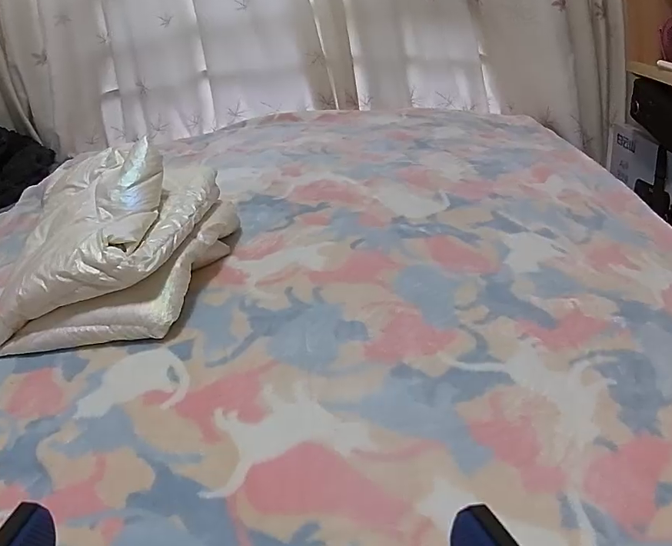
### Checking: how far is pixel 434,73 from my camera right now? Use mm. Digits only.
1362

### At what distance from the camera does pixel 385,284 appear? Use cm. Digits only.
55.6

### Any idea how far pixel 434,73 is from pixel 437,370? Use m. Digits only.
1.199

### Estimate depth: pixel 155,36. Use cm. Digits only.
126.3

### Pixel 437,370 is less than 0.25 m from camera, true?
no

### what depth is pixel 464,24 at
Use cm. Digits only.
125.4

